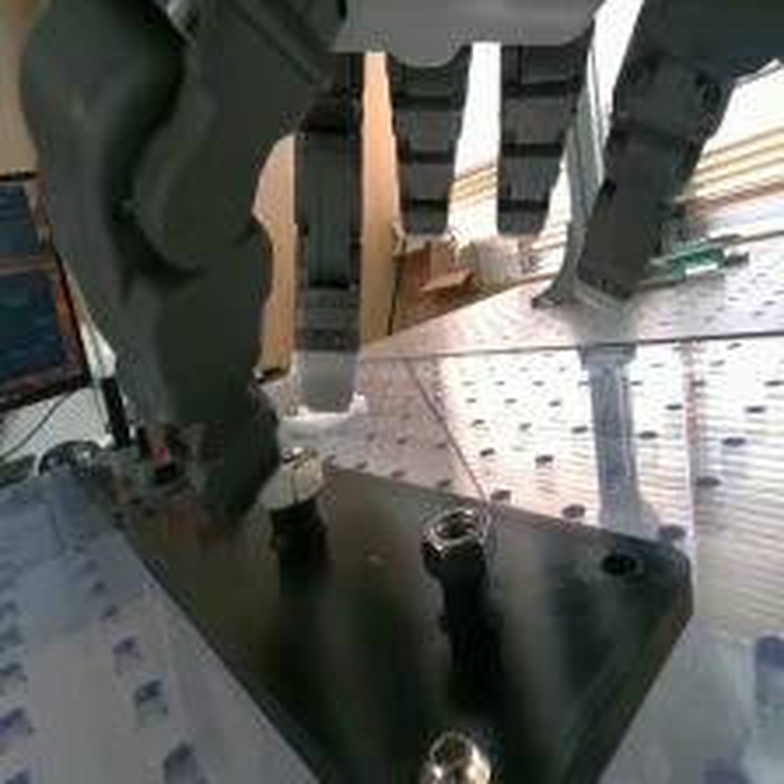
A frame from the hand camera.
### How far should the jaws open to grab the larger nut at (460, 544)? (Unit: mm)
13 mm

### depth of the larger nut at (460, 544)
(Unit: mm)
83 mm

